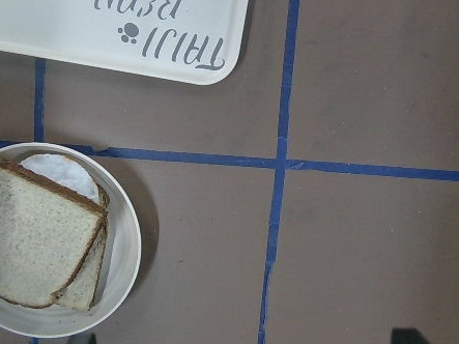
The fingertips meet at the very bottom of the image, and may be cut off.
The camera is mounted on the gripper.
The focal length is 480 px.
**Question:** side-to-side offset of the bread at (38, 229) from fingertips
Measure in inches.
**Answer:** That's 7 inches left.

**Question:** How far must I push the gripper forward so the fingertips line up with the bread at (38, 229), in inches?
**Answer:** 12 inches along the approach axis.

